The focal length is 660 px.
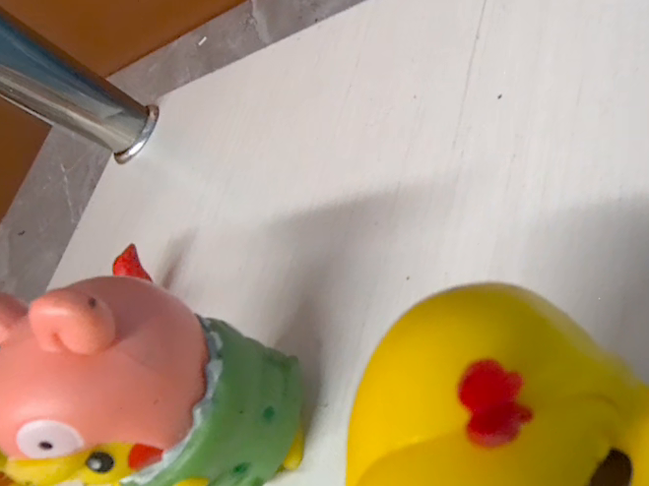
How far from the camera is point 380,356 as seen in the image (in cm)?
8.9

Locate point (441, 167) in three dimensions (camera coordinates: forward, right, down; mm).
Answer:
(181, 32, -19)

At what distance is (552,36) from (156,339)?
0.384 feet

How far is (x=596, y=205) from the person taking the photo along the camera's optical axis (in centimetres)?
13.5

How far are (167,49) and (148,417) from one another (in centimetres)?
52.2

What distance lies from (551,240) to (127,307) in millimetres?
87

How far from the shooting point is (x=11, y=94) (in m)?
0.343

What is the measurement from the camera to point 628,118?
0.138m

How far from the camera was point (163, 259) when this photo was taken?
28.0cm

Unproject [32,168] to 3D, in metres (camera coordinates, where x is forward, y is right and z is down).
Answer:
(0.745, -0.260, -0.067)

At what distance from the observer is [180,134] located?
0.327 m

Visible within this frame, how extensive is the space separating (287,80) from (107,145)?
120 mm

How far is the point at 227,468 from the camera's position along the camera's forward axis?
0.522 feet

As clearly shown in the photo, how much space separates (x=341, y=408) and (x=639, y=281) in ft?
0.264

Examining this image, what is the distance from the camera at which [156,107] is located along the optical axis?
36.2 cm

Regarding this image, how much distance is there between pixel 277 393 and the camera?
16.5 centimetres

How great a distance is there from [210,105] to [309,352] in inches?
6.41

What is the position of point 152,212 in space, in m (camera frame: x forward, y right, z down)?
(0.309, -0.065, -0.012)
